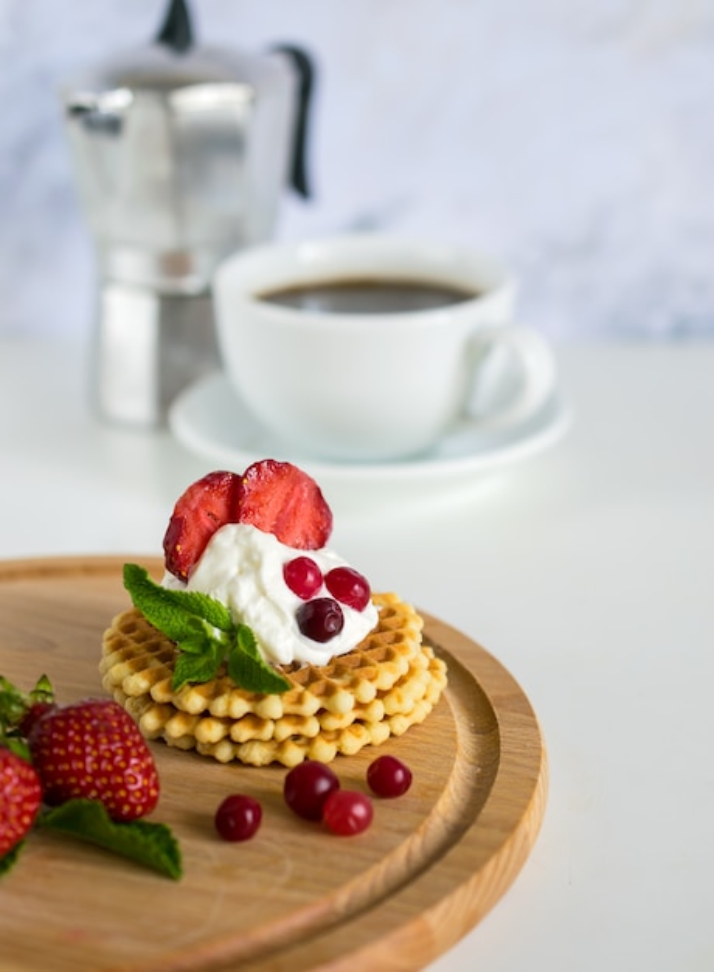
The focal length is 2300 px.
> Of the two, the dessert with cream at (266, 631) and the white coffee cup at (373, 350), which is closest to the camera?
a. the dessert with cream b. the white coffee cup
a
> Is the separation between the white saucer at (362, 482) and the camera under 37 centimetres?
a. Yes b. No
b
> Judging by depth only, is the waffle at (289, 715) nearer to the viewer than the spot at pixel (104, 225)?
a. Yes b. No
a
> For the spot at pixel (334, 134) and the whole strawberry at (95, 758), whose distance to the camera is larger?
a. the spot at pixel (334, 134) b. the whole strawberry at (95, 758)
a
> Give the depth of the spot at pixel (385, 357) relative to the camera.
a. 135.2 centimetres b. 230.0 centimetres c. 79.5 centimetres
c
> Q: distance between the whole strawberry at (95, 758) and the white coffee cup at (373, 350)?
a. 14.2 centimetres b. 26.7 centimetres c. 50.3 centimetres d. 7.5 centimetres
b
